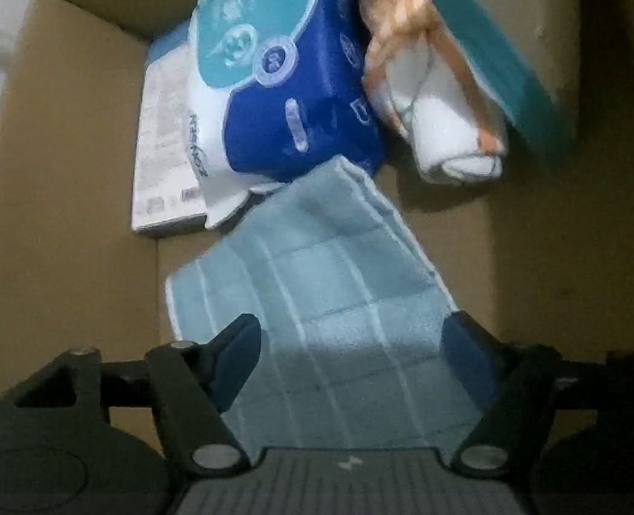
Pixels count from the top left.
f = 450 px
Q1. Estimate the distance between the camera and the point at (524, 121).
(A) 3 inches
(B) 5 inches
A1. B

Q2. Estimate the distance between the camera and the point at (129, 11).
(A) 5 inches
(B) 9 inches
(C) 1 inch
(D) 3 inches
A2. B

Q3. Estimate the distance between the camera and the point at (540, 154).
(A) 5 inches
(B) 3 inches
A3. A

